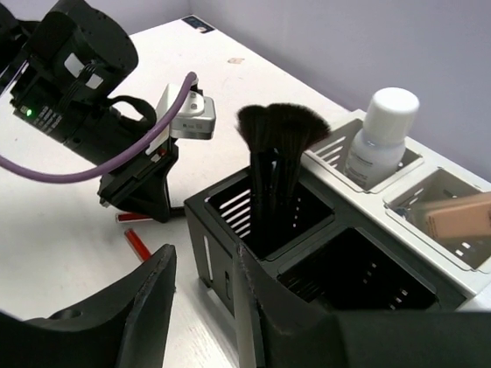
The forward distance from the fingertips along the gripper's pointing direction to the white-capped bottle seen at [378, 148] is 14.3 centimeters.
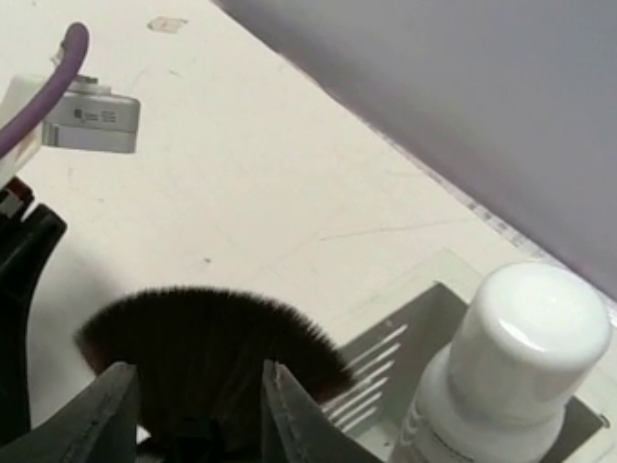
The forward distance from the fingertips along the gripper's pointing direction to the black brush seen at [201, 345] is 3.5 centimeters.
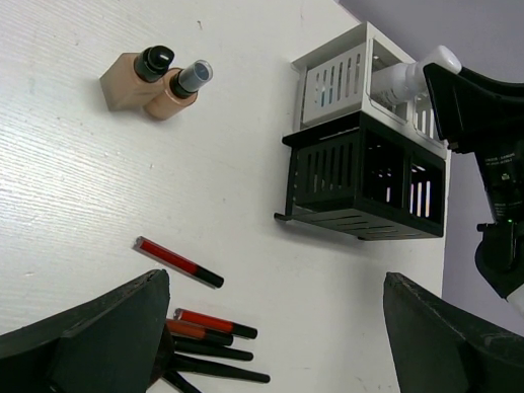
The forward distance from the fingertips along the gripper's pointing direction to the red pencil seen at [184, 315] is 11.3 centimeters.
